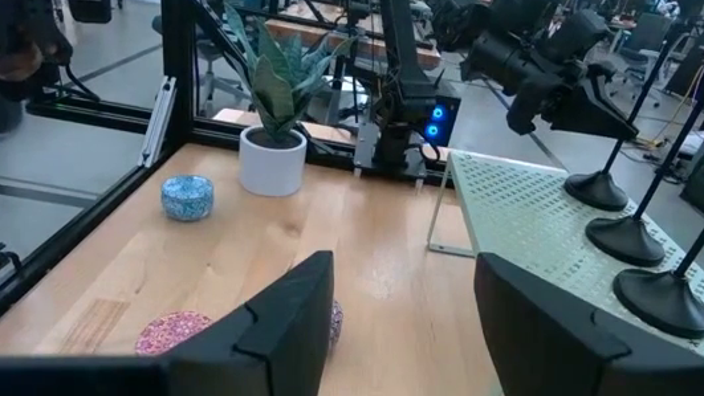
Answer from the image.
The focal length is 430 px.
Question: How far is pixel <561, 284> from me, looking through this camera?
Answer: 12.8 in.

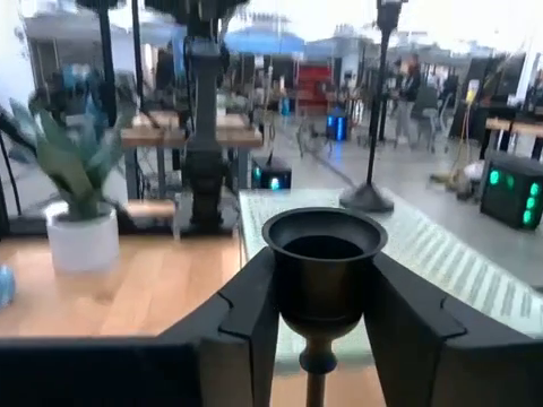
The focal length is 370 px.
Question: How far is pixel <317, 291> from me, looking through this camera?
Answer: 3.6 in.

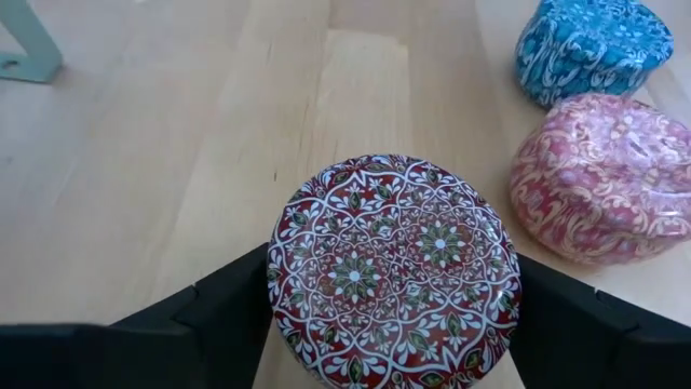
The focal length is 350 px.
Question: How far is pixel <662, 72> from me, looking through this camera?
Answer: 8.6 in.

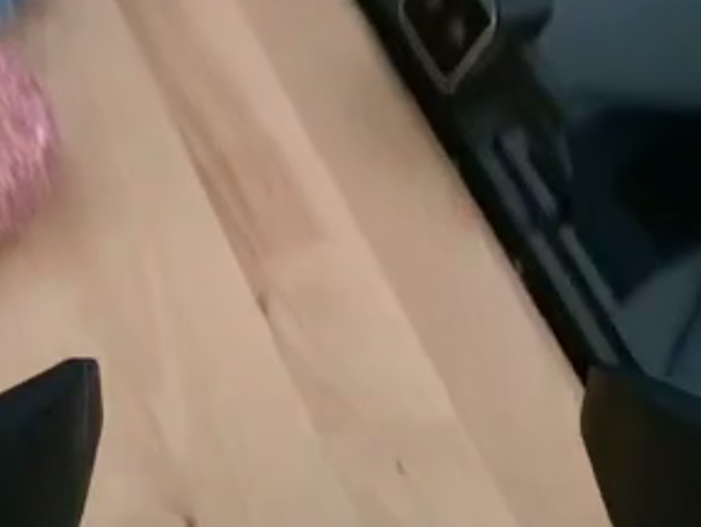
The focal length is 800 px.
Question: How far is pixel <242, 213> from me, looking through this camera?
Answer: 11.5 in.

